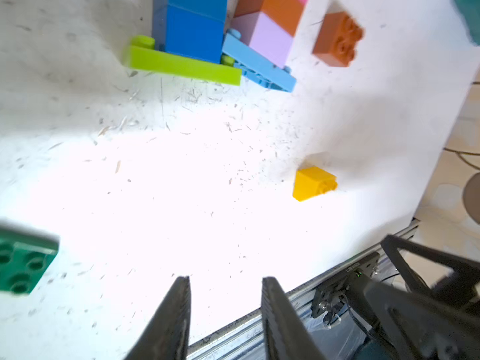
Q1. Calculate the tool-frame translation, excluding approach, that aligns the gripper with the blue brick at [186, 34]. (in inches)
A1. 0.8 inches to the left, 3.6 inches up.

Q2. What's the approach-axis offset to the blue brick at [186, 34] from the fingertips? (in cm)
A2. 6.6 centimeters.

